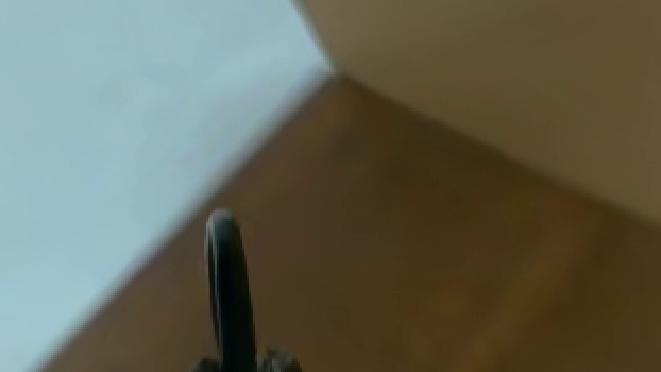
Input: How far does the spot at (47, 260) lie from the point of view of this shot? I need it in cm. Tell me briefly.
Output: Maybe 62.1 centimeters.
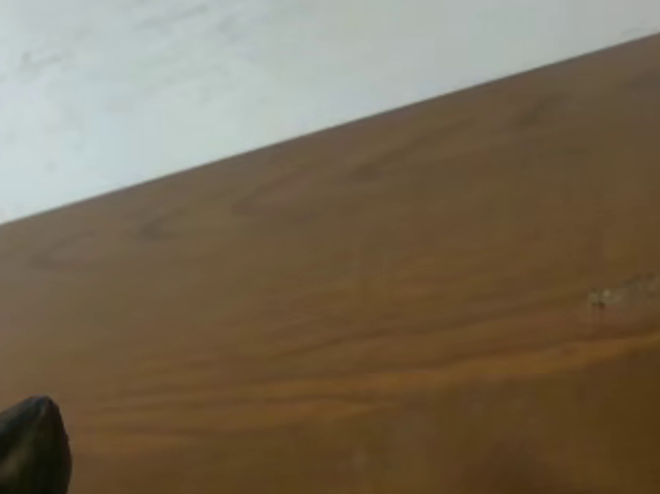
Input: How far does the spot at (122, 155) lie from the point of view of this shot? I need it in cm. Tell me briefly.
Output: Maybe 69.2 centimeters.
